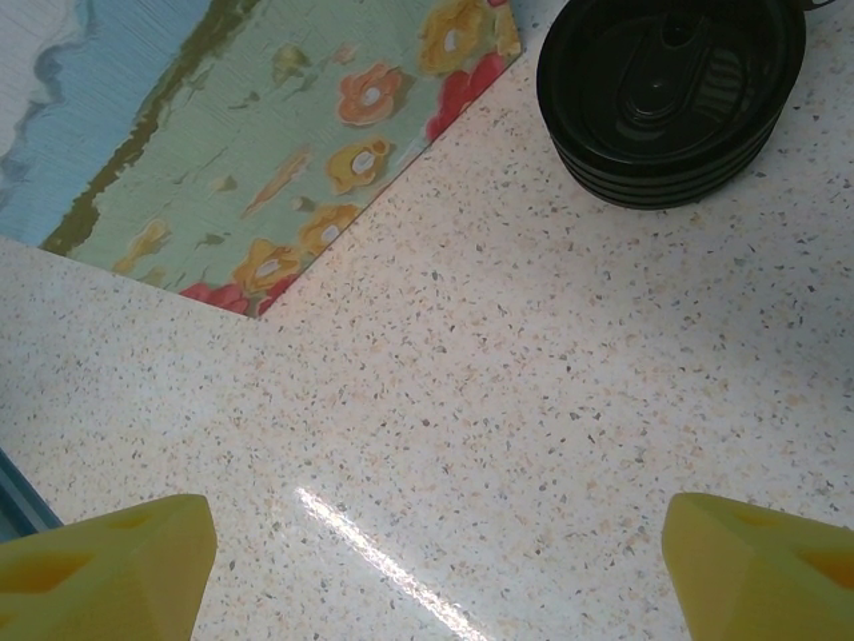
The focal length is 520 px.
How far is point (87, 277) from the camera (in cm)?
37.1
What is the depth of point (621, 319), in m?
0.23
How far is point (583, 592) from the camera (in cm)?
21.7
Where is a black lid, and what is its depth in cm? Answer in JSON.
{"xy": [662, 94], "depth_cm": 20.3}
